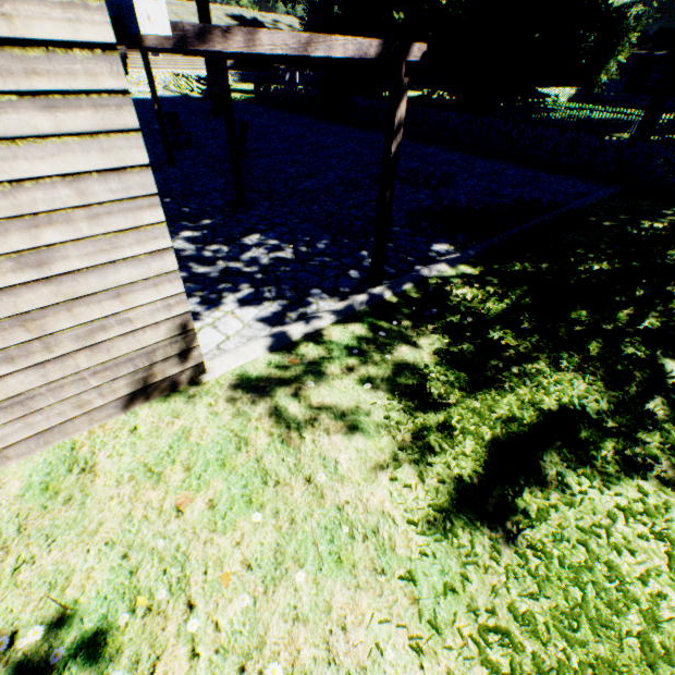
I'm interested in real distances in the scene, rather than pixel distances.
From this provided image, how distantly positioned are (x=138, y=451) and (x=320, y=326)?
2.67 metres

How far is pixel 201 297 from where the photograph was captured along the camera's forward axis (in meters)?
5.50

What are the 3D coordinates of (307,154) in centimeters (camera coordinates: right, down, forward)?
(-116, -715, 1358)

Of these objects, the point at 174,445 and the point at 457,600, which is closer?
the point at 457,600

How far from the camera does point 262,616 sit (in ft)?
7.99

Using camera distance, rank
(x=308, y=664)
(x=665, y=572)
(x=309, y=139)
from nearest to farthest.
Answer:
(x=308, y=664) → (x=665, y=572) → (x=309, y=139)

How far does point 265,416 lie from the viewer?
12.4 ft

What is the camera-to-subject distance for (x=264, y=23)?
142ft

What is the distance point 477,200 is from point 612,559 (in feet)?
30.5

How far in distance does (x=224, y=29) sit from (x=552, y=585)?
16.6 feet

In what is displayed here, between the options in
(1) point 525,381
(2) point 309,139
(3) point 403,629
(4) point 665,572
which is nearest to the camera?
(3) point 403,629

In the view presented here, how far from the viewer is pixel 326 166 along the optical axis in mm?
12252

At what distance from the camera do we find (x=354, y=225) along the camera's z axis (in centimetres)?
806

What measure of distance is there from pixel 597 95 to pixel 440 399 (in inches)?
2276

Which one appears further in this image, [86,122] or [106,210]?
[106,210]

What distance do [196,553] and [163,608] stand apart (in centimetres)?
36

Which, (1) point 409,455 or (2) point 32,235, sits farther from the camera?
(1) point 409,455

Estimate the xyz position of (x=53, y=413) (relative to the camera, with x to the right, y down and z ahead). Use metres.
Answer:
(-2.62, 0.70, 3.25)

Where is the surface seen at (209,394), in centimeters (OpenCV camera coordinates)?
(-145, 65, 398)

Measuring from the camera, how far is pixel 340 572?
2661 millimetres

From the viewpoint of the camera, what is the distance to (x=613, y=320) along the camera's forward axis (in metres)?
5.36

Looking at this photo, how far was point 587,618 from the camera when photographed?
96.4 inches

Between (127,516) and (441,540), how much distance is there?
2.60 metres
